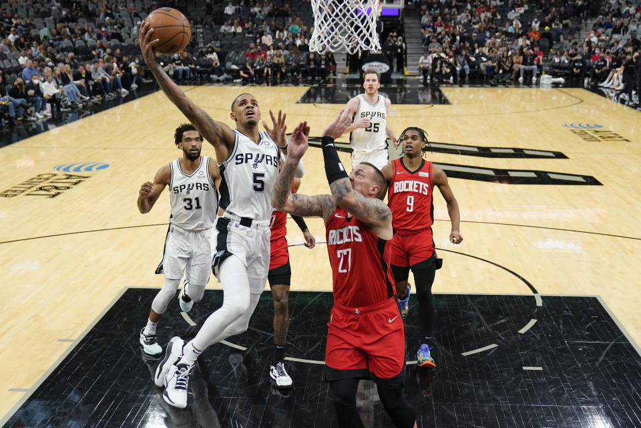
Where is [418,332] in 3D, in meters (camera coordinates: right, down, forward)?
(0.85, 1.02, 5.31)

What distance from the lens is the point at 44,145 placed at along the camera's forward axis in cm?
1277

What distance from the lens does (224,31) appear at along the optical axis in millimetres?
27234

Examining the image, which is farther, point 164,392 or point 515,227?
point 515,227

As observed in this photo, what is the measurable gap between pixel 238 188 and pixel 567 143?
10393 mm

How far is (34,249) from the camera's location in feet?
23.8

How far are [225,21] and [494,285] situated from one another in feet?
81.0

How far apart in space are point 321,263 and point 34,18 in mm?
23057

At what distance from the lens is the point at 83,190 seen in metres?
9.66

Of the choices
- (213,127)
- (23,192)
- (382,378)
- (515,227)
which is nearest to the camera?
(382,378)

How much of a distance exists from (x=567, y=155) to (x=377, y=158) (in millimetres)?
6116

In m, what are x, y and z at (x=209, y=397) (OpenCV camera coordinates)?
(-0.79, 1.31, 4.38)

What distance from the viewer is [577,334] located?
526 centimetres

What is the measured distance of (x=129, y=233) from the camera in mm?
7785

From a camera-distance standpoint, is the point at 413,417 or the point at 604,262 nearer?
the point at 413,417

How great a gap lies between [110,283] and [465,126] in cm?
1058

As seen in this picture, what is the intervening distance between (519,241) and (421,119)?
28.4 feet

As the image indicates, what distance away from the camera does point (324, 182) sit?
9.91 m

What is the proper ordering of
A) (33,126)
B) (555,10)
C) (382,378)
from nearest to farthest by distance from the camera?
(382,378), (33,126), (555,10)

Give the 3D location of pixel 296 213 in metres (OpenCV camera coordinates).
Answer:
(-0.14, 0.00, 3.48)

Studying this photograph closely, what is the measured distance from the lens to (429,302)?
4.75 meters

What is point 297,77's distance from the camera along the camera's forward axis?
2502cm
